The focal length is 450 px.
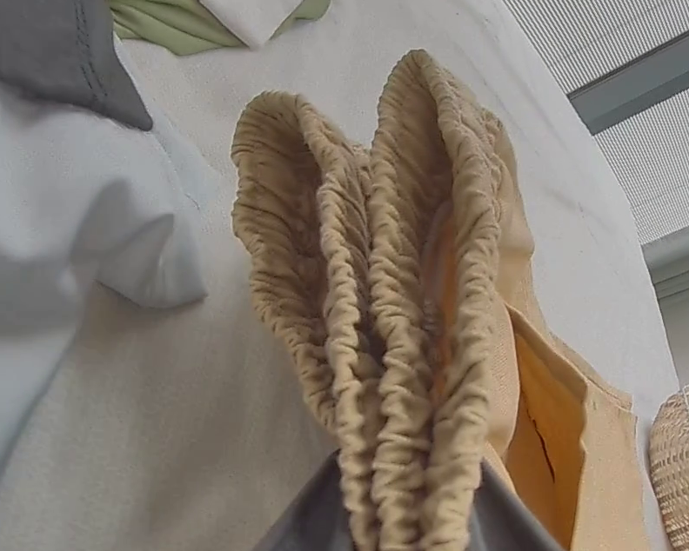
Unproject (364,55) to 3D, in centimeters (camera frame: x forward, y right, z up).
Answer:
(26.6, 1.1, 14.0)

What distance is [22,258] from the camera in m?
0.085

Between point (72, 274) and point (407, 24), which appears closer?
point (72, 274)

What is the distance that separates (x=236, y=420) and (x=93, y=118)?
0.314 feet

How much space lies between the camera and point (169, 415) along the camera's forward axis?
12.4cm

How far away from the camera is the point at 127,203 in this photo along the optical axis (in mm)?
96

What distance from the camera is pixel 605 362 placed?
0.444 m

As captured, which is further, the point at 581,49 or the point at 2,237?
the point at 581,49

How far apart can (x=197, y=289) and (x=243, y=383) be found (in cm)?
3.3

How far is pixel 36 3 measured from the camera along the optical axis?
0.091 meters

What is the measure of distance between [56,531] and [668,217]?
1958mm

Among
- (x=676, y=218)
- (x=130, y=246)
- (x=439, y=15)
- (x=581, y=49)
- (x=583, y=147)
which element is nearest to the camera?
(x=130, y=246)

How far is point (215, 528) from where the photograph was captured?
122 millimetres

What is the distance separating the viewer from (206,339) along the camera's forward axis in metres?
0.141

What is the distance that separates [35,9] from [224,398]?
0.399ft

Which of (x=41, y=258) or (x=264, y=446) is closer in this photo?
(x=41, y=258)

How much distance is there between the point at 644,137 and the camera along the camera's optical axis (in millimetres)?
1242

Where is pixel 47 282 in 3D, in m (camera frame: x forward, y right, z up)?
(0.093, -0.067, -0.003)

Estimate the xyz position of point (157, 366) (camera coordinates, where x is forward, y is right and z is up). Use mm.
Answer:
(126, -54, -27)

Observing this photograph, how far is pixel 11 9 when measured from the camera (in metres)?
0.085

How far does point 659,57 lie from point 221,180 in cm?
149.3

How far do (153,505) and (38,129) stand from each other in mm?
97

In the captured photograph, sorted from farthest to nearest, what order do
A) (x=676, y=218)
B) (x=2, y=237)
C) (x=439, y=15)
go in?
(x=676, y=218) → (x=439, y=15) → (x=2, y=237)
